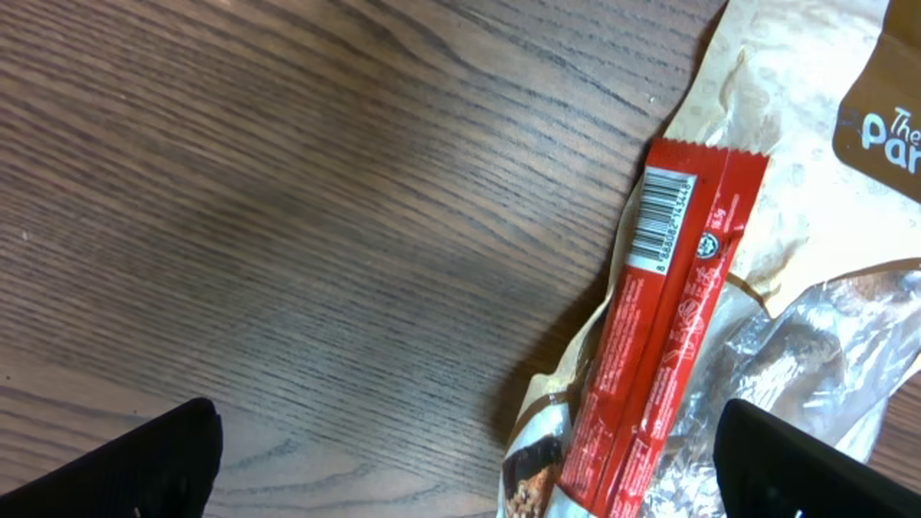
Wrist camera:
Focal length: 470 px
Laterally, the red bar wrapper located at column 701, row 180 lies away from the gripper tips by 7.5 cm to the right.
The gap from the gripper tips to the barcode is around 10.3 cm.
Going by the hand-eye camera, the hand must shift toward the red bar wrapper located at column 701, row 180 up.
